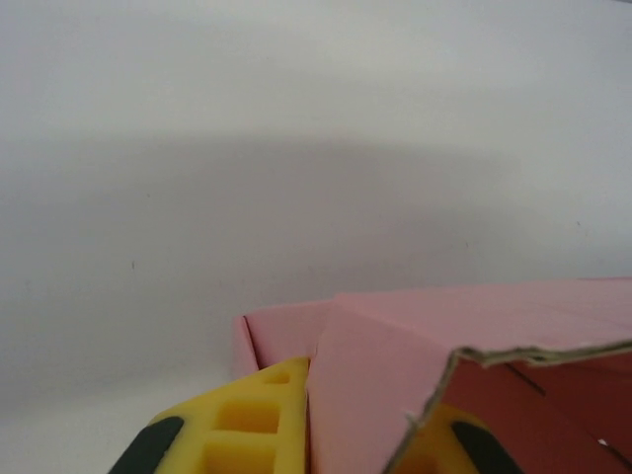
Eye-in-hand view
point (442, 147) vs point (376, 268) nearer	point (376, 268)
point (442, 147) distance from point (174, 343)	216mm
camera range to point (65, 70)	207mm
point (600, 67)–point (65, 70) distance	475mm
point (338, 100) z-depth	261mm
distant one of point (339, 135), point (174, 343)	point (339, 135)
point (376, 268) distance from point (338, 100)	118mm
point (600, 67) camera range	393mm
